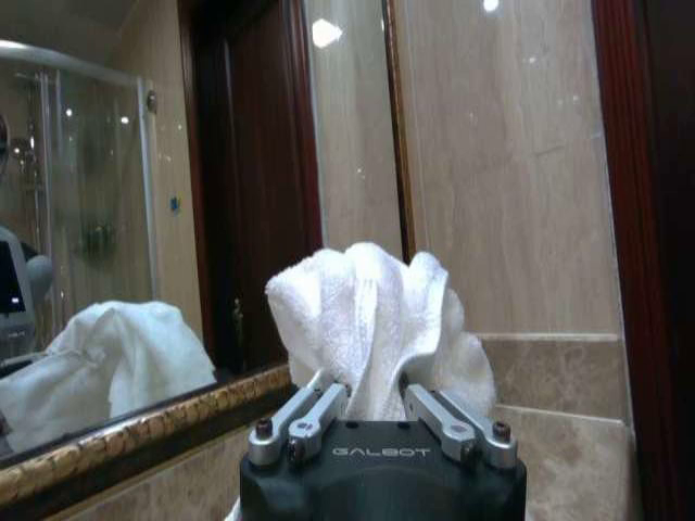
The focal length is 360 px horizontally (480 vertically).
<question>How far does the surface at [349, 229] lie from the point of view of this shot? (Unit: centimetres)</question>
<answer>~107 centimetres.</answer>
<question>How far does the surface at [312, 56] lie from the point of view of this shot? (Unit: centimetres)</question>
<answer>~115 centimetres.</answer>
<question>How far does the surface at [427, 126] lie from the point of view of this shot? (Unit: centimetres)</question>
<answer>~91 centimetres.</answer>
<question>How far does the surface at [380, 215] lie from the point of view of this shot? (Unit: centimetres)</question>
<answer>~100 centimetres.</answer>
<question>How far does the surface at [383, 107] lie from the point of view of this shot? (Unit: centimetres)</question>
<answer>~99 centimetres.</answer>
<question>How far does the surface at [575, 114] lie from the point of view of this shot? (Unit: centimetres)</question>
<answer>~70 centimetres.</answer>
